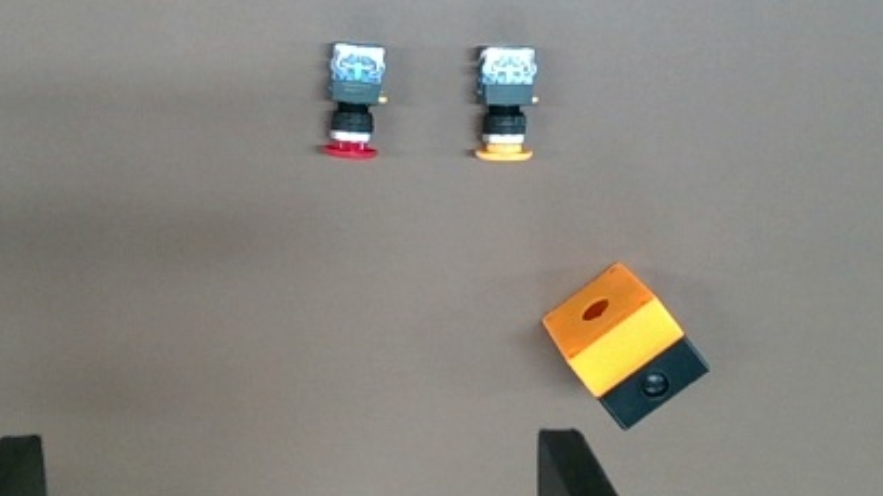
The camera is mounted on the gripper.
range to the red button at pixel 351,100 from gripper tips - 406 mm
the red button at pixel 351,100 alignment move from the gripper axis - 17 mm right; 41 mm up
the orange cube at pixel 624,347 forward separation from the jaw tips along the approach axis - 362 mm
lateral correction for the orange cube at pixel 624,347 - right
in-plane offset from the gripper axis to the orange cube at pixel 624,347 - 193 mm right; 116 mm down
